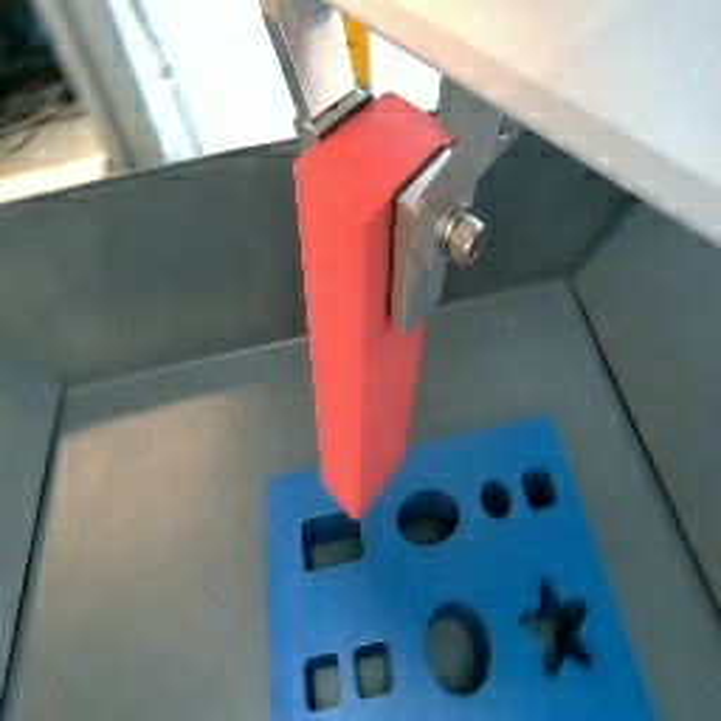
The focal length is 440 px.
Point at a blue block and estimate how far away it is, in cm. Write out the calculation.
Pixel: (519, 536)
Edges: (270, 580), (602, 569)
Size in pixels = √((602 - 270)² + (580 - 569)²) = 332 px
Real size ≈ 22.8 cm
Distance from the camera = focal length · real size / size in pixels = 440 · 22.8 / 332 = 30.2 cm
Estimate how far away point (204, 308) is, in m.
0.422
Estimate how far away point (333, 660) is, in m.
0.302
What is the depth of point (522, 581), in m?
0.296
